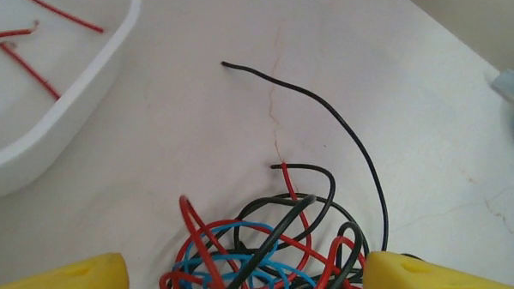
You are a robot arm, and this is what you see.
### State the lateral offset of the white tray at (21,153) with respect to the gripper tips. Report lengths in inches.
left: 3.6 inches

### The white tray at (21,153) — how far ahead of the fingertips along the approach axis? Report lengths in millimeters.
approximately 50 millimeters

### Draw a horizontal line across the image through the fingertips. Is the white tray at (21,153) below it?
no

